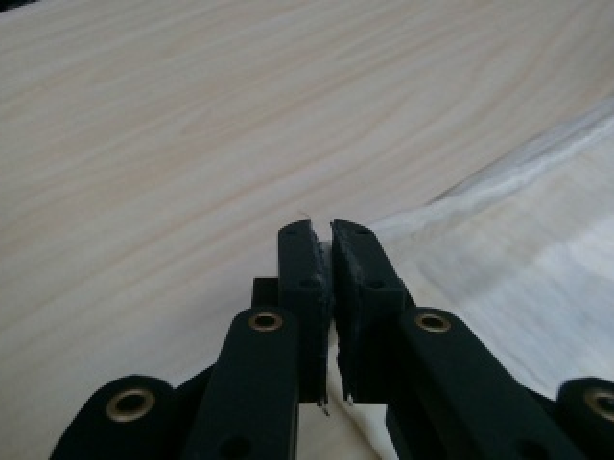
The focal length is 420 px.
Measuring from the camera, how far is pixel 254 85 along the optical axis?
0.746 ft

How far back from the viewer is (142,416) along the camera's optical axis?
5.4cm

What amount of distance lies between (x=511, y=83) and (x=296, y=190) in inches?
5.45

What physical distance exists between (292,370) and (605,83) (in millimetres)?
255

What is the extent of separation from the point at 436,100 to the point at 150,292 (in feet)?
0.557

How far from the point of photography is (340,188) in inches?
7.31

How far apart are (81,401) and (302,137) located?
14.4 centimetres

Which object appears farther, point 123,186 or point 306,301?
point 123,186

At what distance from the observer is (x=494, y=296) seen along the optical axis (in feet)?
0.500

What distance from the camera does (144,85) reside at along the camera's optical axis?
0.226 metres

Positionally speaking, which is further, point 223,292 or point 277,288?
point 223,292

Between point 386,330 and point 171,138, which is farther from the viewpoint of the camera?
point 171,138

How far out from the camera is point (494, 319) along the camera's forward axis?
5.67 inches

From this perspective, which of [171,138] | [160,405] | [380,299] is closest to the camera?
[160,405]

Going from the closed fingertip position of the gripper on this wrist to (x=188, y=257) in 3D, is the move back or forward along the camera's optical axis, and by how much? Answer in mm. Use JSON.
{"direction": "forward", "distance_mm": 50}

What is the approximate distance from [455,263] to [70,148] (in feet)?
0.608

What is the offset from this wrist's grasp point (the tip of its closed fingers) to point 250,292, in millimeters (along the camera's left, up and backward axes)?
(25, -16, -42)

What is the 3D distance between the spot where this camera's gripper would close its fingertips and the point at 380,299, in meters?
0.039

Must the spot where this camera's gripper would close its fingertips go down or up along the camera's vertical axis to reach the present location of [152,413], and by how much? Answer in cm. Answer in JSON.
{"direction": "down", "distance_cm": 1.7}

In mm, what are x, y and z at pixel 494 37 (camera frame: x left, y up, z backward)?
(-113, 116, -256)

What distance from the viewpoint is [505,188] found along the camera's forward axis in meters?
0.186

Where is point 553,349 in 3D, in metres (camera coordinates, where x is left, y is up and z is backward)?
(-0.084, -0.041, -0.146)

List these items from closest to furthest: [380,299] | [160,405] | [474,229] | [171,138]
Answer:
1. [160,405]
2. [380,299]
3. [474,229]
4. [171,138]

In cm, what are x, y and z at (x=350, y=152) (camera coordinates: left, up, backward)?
(-2.0, 3.7, -19.9)

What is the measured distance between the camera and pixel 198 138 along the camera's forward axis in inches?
7.98

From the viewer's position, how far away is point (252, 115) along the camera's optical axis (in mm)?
213

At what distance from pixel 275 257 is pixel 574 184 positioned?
13.6 centimetres
